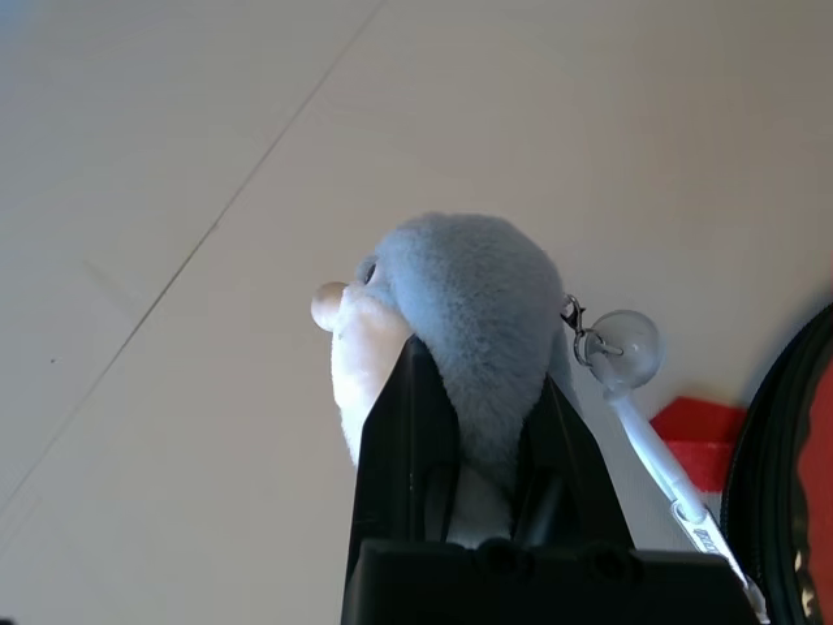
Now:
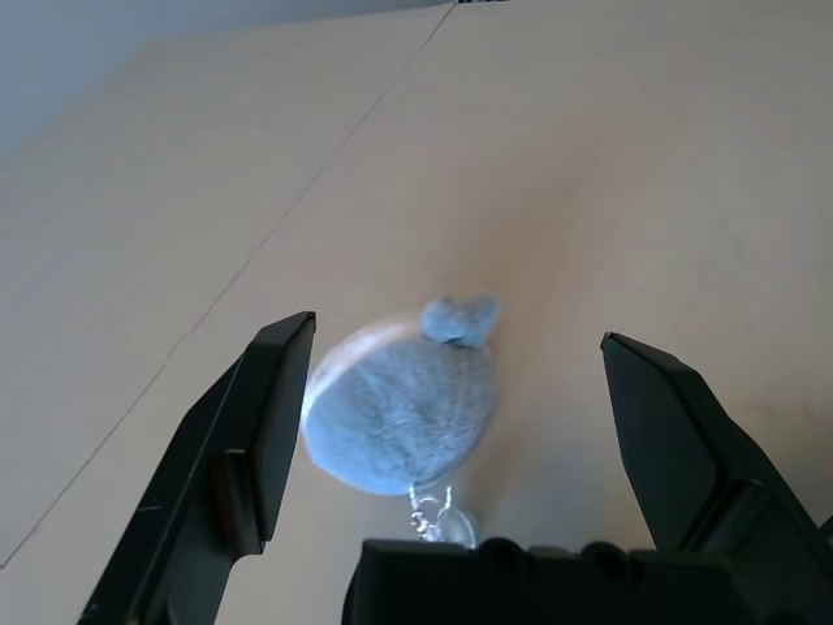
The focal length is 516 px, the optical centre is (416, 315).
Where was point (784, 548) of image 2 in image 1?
on the gripper
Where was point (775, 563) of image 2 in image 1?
on the gripper
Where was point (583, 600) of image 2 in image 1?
on the gripper
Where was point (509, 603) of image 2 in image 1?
on the gripper
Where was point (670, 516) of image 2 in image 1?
on the gripper
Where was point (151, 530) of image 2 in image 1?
on the gripper
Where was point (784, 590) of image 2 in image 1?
on the gripper
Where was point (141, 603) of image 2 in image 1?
on the gripper
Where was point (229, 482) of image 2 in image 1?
on the gripper
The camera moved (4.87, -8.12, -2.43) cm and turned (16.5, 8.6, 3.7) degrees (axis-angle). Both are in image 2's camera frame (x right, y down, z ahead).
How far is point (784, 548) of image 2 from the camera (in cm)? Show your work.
Match in image 1: it moves with the camera, so can't triangulate
Depth by eye ≈ 7.2 cm
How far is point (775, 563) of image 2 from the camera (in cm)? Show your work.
Match in image 1: it moves with the camera, so can't triangulate
Depth by eye ≈ 7.4 cm
